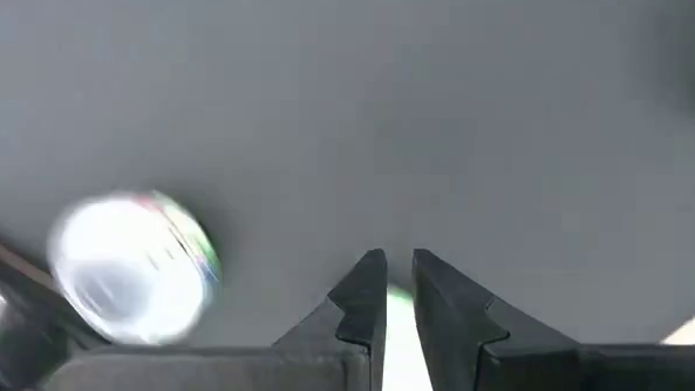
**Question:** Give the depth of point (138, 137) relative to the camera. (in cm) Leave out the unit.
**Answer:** 23.6

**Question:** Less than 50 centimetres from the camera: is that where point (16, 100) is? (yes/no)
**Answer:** yes

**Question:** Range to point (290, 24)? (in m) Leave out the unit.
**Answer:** 0.212

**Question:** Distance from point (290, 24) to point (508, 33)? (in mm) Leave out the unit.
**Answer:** 119

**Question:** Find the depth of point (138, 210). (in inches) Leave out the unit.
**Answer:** 8.7

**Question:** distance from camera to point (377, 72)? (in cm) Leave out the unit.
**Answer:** 21.4

